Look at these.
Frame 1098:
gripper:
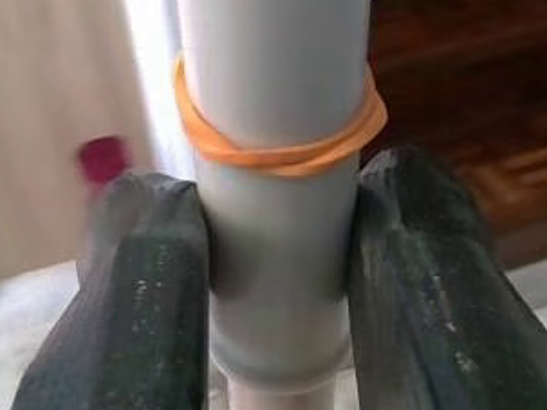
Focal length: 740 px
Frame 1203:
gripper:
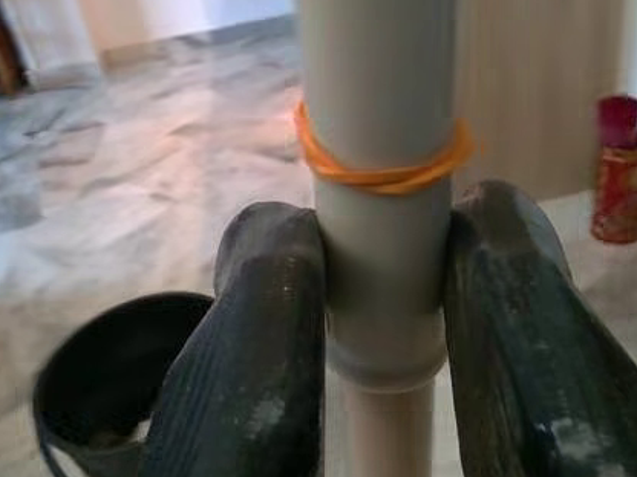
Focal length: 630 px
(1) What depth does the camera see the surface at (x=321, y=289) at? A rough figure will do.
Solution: 8 cm, roughly.
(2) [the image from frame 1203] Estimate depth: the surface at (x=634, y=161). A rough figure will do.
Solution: That's 117 cm.
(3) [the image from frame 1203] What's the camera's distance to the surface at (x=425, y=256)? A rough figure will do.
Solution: Looks like 9 cm.
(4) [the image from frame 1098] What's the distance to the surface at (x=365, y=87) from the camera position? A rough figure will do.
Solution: The depth is 8 cm.
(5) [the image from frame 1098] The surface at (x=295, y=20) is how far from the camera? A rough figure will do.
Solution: I'd say 7 cm.
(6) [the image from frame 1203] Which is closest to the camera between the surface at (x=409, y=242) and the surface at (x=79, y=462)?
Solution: The nearer one is the surface at (x=409, y=242).
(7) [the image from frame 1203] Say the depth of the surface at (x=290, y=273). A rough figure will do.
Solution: Estimated at 8 cm.
